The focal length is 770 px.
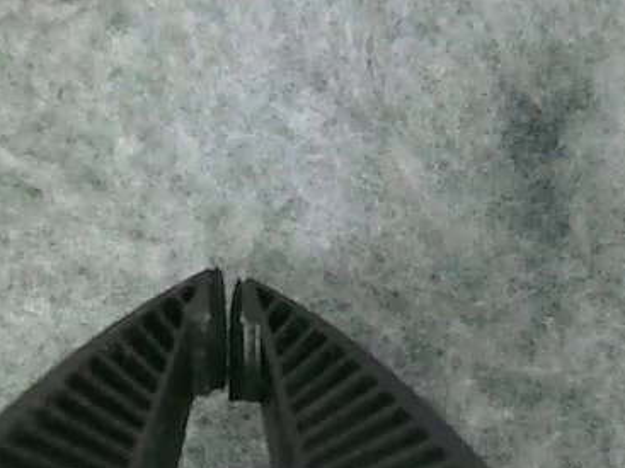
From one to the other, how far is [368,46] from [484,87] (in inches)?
0.95

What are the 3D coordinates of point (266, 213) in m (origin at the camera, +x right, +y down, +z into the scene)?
(-0.008, -0.004, 0.138)

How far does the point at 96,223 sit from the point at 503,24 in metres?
0.085

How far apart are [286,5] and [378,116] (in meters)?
0.026

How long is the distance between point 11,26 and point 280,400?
7.6cm

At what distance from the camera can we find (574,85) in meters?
0.153

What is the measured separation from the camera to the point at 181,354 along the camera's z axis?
107 mm

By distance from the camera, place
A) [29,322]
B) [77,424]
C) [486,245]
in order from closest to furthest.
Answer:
1. [77,424]
2. [29,322]
3. [486,245]

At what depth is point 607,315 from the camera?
156mm

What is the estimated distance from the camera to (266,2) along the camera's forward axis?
13.6cm

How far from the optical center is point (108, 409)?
9.8 cm

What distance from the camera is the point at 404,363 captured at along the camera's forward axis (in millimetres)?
146

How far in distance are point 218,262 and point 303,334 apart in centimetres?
3.1

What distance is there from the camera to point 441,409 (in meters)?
0.148

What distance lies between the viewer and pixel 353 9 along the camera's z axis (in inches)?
5.53

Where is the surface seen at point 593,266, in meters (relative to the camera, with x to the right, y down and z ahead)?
(0.054, 0.006, 0.155)

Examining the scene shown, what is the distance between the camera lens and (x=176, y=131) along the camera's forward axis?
0.133 m

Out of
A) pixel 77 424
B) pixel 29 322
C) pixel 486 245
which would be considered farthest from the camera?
pixel 486 245

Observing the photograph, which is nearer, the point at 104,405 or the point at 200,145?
the point at 104,405

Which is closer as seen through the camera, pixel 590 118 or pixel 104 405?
pixel 104 405

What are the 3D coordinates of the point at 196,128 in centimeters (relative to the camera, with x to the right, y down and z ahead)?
(-2.0, -1.8, 13.4)
